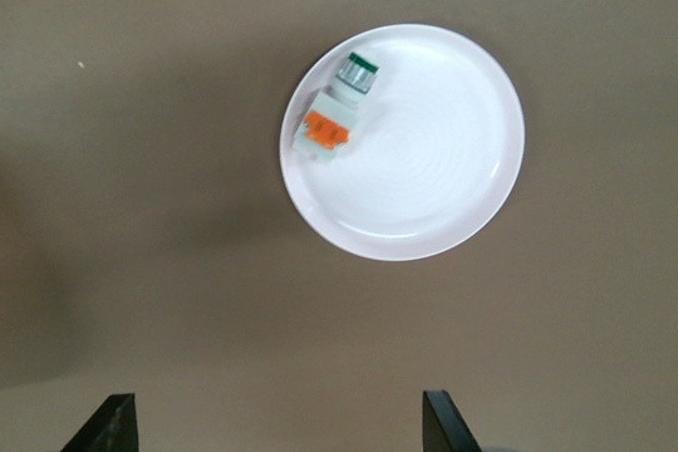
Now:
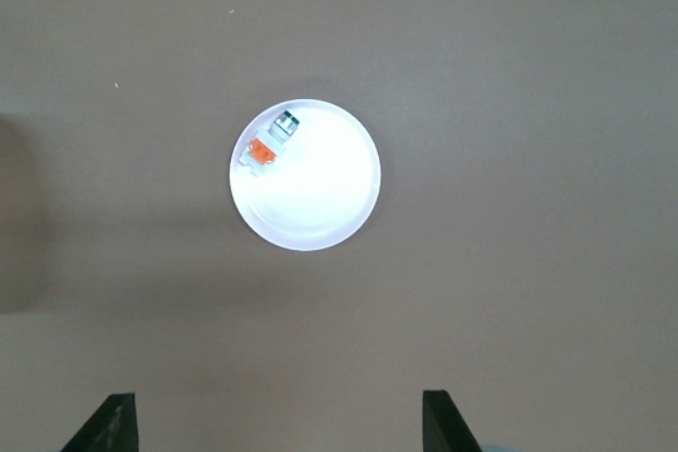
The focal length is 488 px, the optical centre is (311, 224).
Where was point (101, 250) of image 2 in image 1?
[132, 295]
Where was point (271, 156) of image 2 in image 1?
[342, 134]
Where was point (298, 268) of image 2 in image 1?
[405, 276]
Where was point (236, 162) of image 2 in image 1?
[289, 151]
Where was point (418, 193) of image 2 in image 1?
[583, 141]
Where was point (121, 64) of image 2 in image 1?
[78, 30]
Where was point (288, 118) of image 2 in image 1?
[357, 66]
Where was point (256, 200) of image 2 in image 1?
[329, 198]
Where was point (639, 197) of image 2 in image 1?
out of view
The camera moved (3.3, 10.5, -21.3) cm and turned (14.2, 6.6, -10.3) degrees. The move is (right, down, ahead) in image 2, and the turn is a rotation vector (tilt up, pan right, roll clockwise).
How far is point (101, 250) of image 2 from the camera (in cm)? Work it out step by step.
Same point in image 1: (132, 295)
Lens distortion: small
Without the rotation = (132, 295) rotated by (-14.2, -6.6, 10.3) degrees = (28, 389)
Disparity in y = 389 − 250 = 139 px
Pixels from centre = 389 − 224 = 165 px
Depth = (focal length × move down − pixels from centre × move ahead) / disparity = (488 × 10.5 − 165 × (-21.3)) / 139 = (5124 − (-3514.5)) / 139 = 8638.5 / 139 = 62.1 cm
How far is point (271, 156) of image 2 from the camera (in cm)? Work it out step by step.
Same point in image 1: (342, 134)
Lens distortion: small
Without the rotation = (342, 134) rotated by (-14.2, -6.6, 10.3) degrees = (290, 257)
Disparity in y = 257 − 156 = 101 px
Pixels from centre = 257 − 224 = 33 px
Depth = (focal length × move down − pixels from centre × move ahead) / disparity = (488 × 10.5 − 33 × (-21.3)) / 101 = (5124 − (-702.9)) / 101 = 5826.9 / 101 = 57.7 cm
